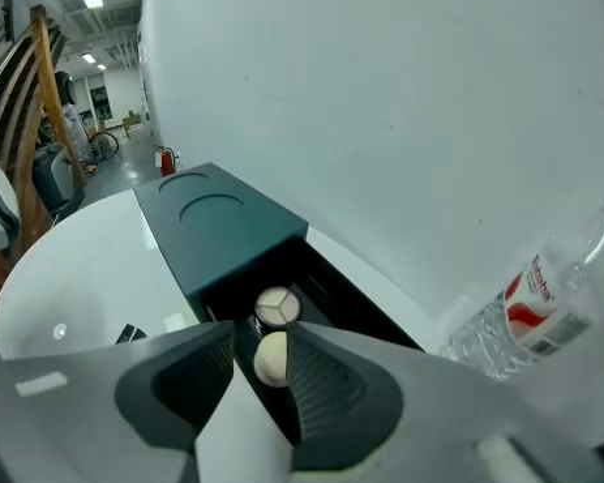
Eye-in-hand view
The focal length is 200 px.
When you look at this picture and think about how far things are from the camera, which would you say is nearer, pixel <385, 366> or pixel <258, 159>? Pixel <385, 366>.
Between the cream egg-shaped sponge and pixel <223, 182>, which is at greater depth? Pixel <223, 182>.
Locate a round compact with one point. <278, 310>
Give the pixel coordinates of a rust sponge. I can't answer that: there isn't a rust sponge in the photo.
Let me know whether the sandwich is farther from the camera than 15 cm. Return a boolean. I can't answer that: there isn't a sandwich in the photo.
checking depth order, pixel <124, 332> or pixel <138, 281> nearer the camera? Pixel <124, 332>.
